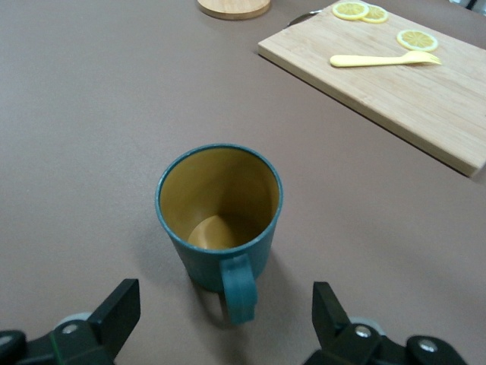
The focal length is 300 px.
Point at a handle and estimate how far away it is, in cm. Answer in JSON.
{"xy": [238, 280], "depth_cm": 16.8}
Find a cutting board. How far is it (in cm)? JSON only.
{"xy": [429, 104], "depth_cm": 36.2}
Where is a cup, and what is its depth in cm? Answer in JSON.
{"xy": [220, 193], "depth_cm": 25.8}
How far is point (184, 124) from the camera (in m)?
0.362
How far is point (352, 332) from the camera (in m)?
0.104
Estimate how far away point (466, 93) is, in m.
0.375
